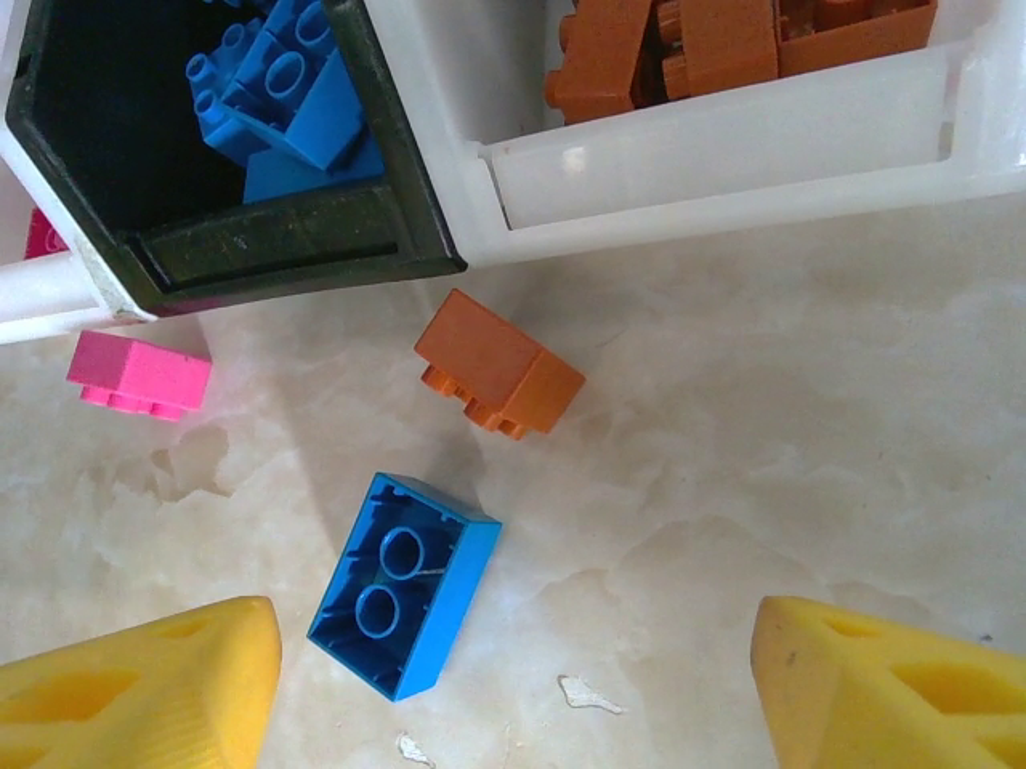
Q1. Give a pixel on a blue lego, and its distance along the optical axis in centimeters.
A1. x=401, y=585, 16.2cm

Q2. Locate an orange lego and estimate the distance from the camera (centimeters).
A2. x=497, y=366, 15.0cm

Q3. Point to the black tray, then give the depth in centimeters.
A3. x=289, y=249, 18.0cm

